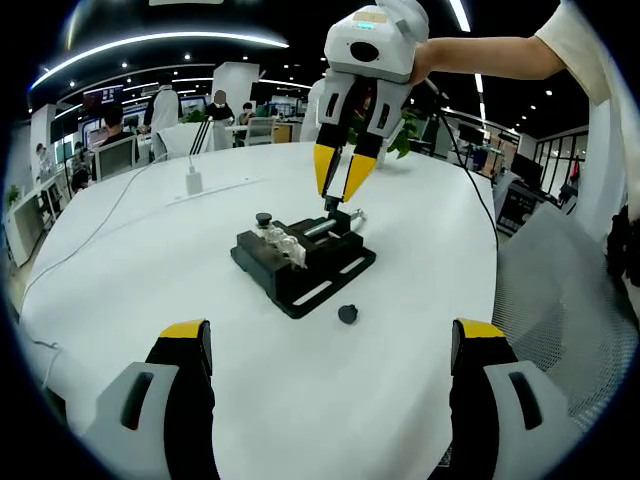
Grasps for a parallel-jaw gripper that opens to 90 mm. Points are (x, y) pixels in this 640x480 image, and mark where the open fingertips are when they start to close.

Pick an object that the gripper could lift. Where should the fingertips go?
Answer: [[340, 340], [352, 296]]

